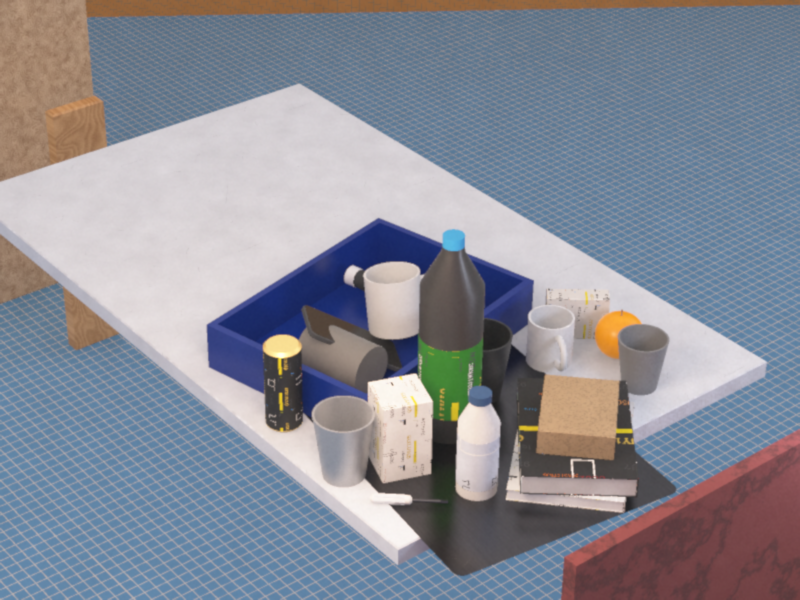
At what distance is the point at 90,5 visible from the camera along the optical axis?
6.055m

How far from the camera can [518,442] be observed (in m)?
2.575

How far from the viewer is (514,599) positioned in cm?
372.6

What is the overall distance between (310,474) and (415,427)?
0.164 m

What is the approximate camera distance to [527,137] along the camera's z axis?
5400mm

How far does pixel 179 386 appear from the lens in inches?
170.56

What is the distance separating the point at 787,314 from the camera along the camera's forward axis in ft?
15.158

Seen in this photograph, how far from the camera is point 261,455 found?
4114mm

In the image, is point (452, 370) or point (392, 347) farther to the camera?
point (392, 347)

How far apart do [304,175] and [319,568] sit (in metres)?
0.937

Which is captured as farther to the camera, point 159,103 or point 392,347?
point 159,103

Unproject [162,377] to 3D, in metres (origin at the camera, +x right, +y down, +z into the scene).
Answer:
(-0.553, 0.181, 4.362)

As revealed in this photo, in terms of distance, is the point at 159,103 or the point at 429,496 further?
the point at 159,103

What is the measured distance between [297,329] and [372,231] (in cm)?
22.6

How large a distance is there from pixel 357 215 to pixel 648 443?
129.0cm

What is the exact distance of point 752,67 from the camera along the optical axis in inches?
228.82

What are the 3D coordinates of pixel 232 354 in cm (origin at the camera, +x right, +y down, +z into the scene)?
(-24.2, 7.9, 270.4)
